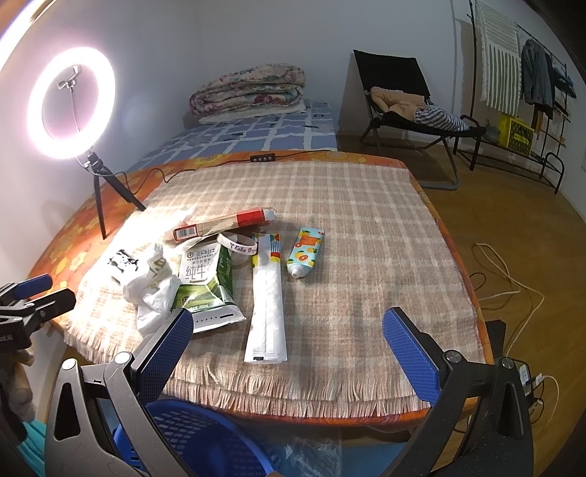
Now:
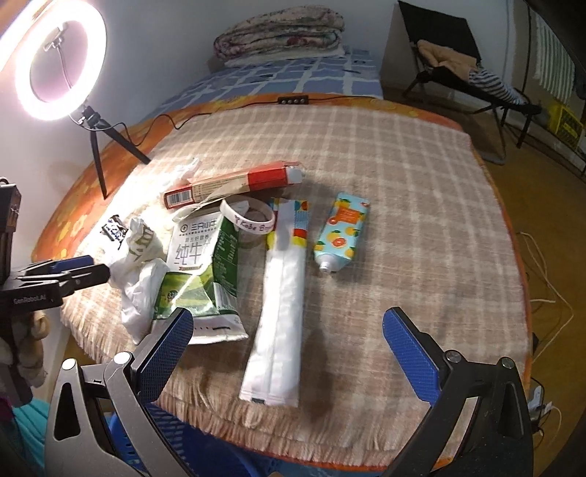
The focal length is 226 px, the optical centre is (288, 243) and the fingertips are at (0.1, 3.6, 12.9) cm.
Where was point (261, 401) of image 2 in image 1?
[261, 358]
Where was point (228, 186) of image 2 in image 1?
[223, 224]
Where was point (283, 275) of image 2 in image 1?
[267, 280]
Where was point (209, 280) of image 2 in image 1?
[215, 285]
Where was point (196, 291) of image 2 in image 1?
[205, 294]
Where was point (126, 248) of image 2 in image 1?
[146, 267]
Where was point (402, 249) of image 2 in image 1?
[350, 259]
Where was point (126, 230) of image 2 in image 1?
[136, 260]
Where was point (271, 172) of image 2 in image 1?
[253, 213]
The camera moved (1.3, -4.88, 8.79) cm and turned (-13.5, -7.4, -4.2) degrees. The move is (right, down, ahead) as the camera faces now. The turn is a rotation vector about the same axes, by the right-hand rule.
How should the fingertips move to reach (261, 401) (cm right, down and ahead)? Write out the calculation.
Match in image 1: (261, 358)
Lens distortion: too large to triangulate
Depth by eye ≈ 12.6 cm
Right of the camera ≈ -1.8 cm
Down from the camera ≈ 10.7 cm
Offset = (right, down, depth) − fingertips = (-1.8, 10.7, 12.6) − (0.1, 3.6, 12.9) = (-1.9, 7.1, -0.3) cm
Is that point where the fingertips would close? no
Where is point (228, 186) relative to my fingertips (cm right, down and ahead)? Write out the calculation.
Match in image 1: (223, 224)
Lens distortion: small
Without the rotation = (223, 224) rotated by (13.5, 7.4, 4.2) degrees = (255, 166)
Parallax in x = 255 − 228 = 27 px
Pixels from centre = 255 − 288 = -33 px
Depth = (focal length × move right − pixels from centre × move ahead) ÷ parallax = (226 × 1.3 − (-33) × 8.79) ÷ 27 = (293.8 − (-290.07)) ÷ 27 = 583.87 ÷ 27 = 21.6 cm
Right of the camera ≈ -6.0 cm
Down from the camera ≈ -5.7 cm
Offset = (right, down, depth) − fingertips = (-6.0, -5.7, 21.6) − (0.1, 3.6, 12.9) = (-6.1, -9.3, 8.7) cm
Is that point where the fingertips would close? no
